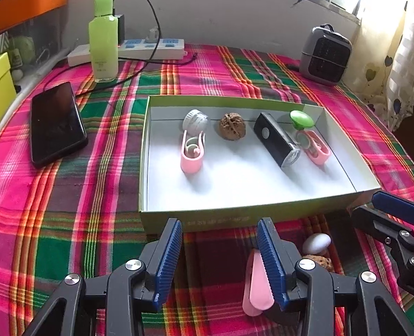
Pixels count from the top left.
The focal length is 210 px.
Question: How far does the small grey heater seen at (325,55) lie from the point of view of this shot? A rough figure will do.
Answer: 0.37 metres

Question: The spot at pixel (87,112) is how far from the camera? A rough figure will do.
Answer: 0.25 metres

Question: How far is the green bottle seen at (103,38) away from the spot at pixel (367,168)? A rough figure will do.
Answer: 0.40 metres

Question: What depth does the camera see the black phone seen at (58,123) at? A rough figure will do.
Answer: 0.22 metres

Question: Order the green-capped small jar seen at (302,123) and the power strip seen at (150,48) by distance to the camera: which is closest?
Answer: the green-capped small jar

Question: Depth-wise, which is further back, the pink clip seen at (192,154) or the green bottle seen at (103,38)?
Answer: the green bottle

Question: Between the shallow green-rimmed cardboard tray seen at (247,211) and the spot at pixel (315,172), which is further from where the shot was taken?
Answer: the spot at pixel (315,172)

